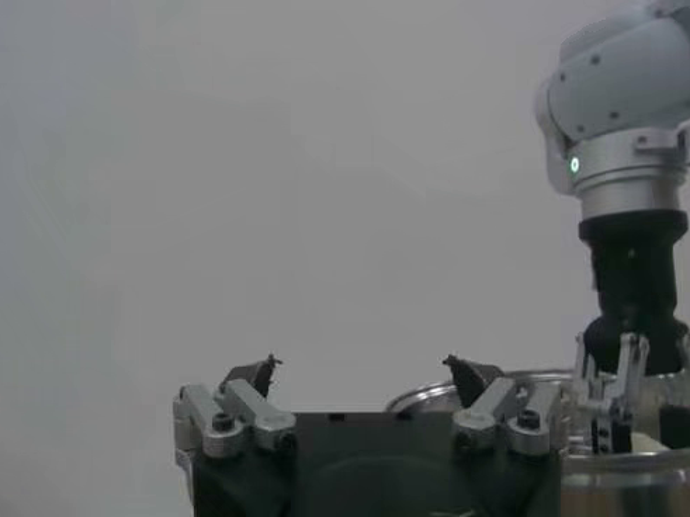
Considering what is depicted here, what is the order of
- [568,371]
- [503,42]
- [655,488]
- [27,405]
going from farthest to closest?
[503,42]
[27,405]
[568,371]
[655,488]

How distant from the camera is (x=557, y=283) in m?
0.773

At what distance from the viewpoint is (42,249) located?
66.1cm

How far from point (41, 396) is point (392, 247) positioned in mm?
563

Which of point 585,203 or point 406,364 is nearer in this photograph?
point 585,203

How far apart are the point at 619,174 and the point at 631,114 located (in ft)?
0.133

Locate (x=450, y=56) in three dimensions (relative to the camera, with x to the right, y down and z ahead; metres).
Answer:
(0.174, -0.333, 0.766)

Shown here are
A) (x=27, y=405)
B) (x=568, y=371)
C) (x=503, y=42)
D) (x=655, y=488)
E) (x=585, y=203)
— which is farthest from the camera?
(x=503, y=42)

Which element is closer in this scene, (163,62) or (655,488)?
(655,488)

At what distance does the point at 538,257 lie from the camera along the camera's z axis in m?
0.771

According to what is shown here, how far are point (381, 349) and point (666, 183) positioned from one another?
1.634ft

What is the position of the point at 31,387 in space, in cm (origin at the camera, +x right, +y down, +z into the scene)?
(-45.0, 18.5, 65.0)

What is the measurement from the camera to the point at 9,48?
0.661m

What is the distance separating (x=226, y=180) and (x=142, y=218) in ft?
0.450

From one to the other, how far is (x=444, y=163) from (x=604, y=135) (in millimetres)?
459

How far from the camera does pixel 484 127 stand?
30.31 inches

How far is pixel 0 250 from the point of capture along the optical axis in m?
0.652

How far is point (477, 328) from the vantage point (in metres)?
0.749

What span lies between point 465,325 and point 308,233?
0.292 meters

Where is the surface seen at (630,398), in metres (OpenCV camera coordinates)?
(0.166, 0.081, 0.269)

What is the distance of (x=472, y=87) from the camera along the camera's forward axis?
0.770 metres

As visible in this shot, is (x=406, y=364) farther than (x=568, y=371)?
Yes

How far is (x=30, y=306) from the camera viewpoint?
655 mm
